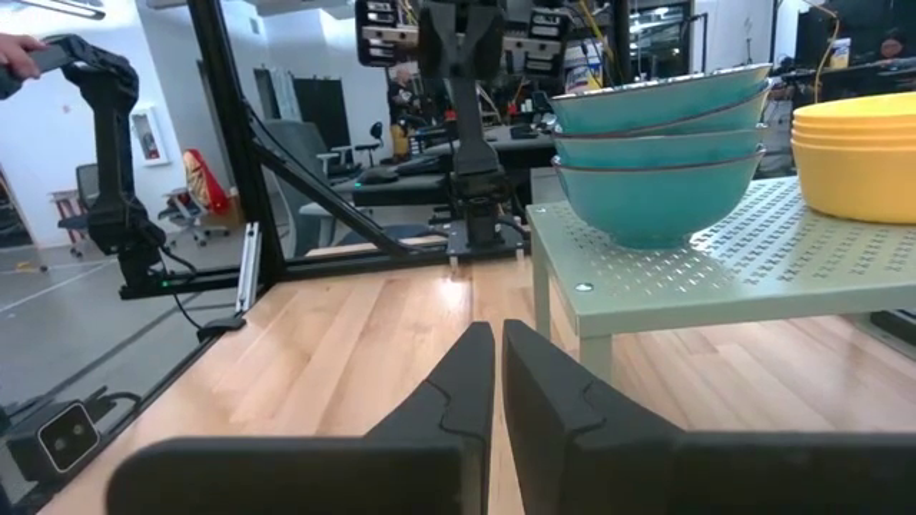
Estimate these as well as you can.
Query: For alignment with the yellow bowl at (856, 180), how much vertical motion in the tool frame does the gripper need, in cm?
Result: Estimate: 0.4 cm up.
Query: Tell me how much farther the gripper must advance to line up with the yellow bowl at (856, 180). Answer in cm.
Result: Roughly 17.3 cm.
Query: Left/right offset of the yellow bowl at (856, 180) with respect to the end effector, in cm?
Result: 22.5 cm right, approximately.
